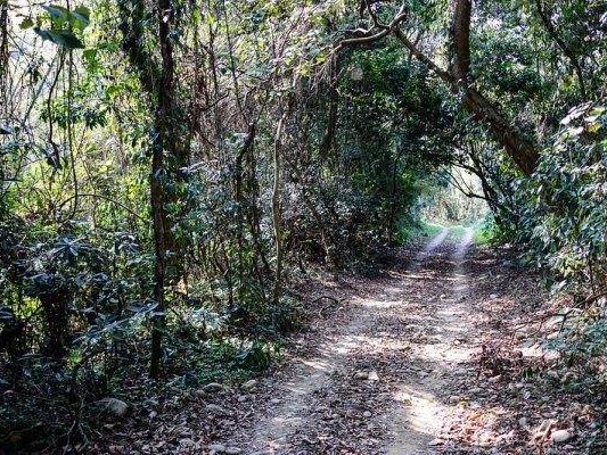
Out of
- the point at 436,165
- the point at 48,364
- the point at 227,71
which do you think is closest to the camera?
the point at 48,364

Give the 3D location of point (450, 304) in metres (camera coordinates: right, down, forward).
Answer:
(2.89, 1.51, 9.75)

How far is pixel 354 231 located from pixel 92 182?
841 centimetres

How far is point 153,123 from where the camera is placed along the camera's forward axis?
499 centimetres

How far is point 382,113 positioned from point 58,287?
12.0 m

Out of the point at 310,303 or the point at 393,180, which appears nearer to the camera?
the point at 310,303

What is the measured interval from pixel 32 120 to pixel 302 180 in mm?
5620

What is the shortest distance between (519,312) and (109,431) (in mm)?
6596

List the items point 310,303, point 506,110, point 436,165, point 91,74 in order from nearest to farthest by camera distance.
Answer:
point 91,74 < point 310,303 < point 506,110 < point 436,165

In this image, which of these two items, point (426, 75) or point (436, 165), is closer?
point (426, 75)

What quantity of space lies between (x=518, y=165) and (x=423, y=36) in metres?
6.80

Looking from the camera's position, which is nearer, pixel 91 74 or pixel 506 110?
pixel 91 74

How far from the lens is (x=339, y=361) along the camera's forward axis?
250 inches

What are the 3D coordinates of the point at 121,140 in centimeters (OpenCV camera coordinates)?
(-229, -110, 613)

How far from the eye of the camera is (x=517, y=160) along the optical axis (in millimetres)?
8128

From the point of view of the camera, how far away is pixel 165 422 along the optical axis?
4.35m

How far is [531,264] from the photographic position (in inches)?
434

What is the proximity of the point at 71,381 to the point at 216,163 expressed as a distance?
4.02 meters

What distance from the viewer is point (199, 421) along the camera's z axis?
447 centimetres

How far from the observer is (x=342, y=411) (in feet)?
15.6

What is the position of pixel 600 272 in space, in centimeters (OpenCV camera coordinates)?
(331, 50, 556)

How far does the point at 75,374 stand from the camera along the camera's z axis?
156 inches

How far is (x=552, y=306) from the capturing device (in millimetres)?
7632
